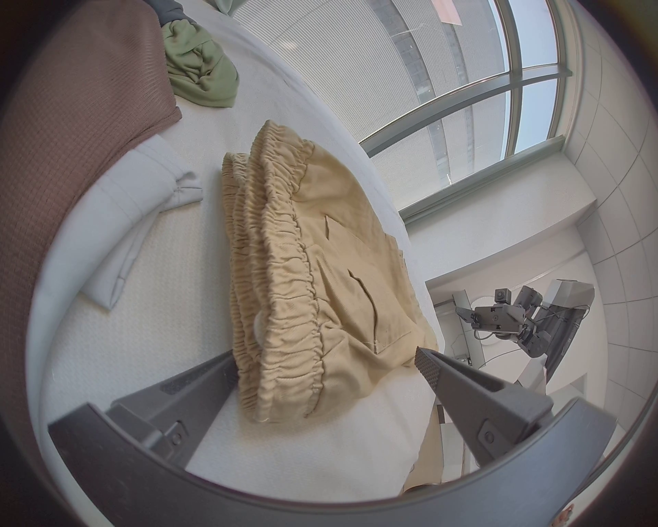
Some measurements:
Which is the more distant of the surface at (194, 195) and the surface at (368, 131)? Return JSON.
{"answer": "surface at (368, 131)"}
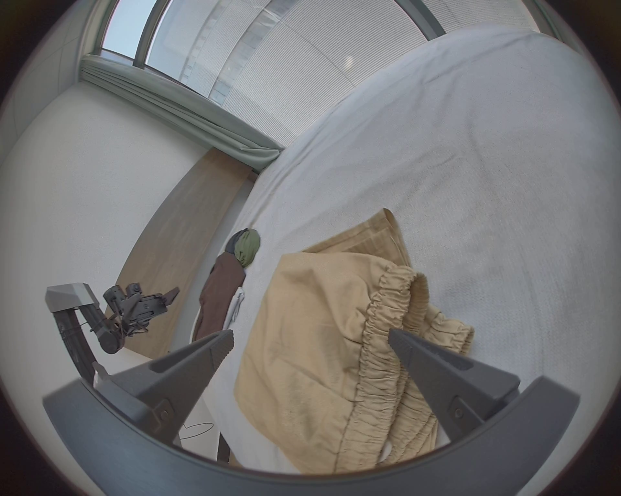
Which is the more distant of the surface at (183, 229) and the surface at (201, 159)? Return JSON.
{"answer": "surface at (201, 159)"}
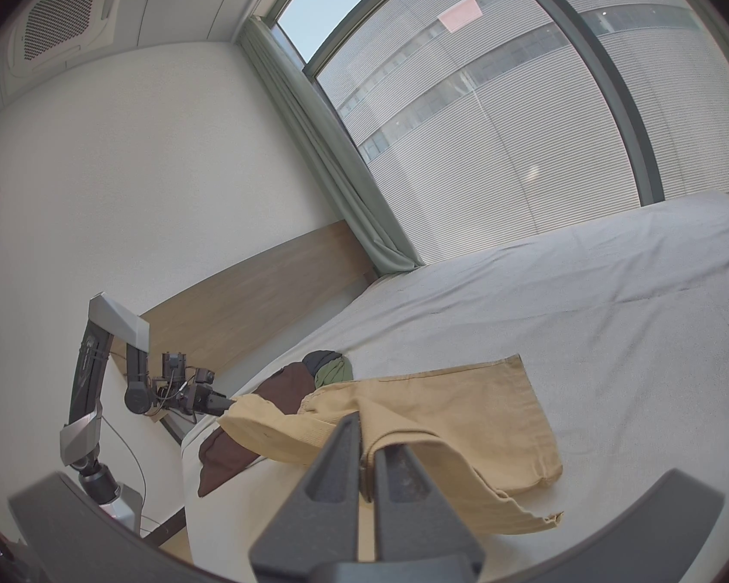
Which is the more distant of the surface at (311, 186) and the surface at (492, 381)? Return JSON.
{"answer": "surface at (311, 186)"}
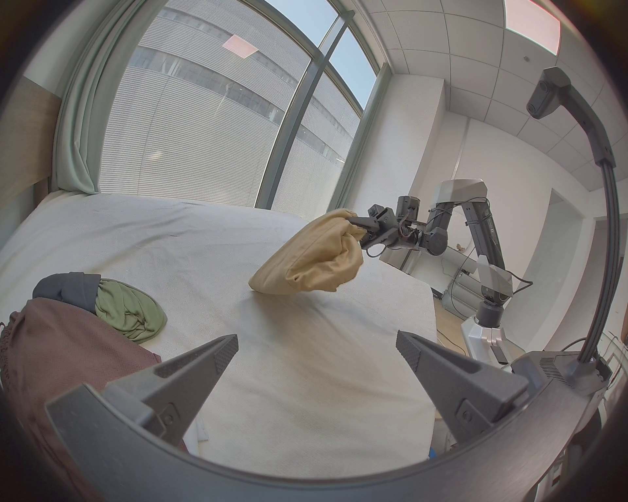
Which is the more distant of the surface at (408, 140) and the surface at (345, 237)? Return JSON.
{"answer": "surface at (408, 140)"}
